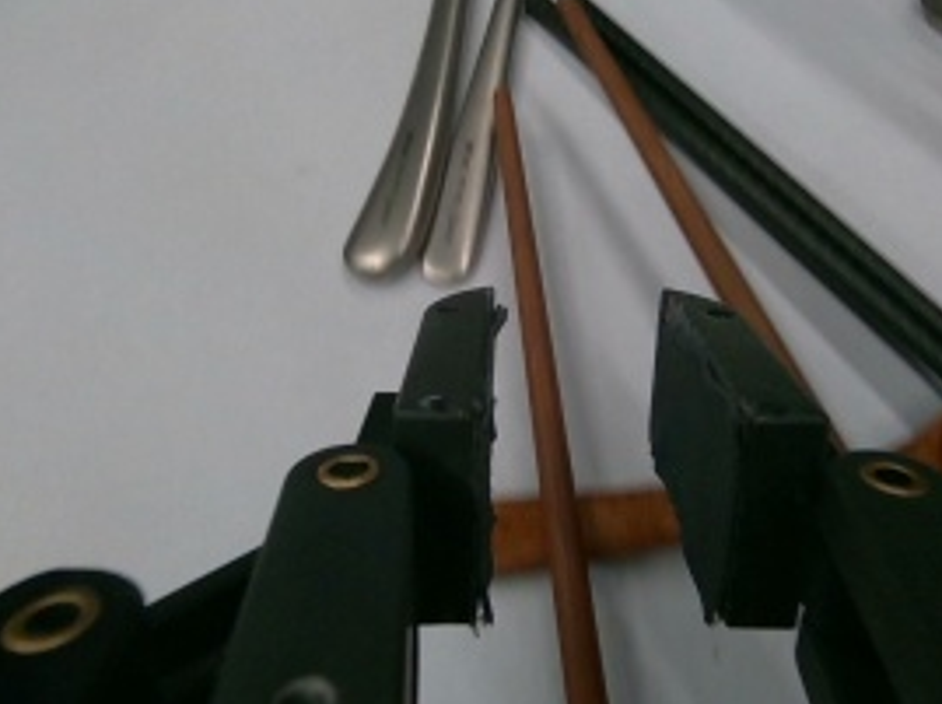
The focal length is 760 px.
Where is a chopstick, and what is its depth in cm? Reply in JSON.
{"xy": [852, 271], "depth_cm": 15.3}
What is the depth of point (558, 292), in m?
0.17
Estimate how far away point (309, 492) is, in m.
0.07
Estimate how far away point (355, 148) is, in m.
0.20
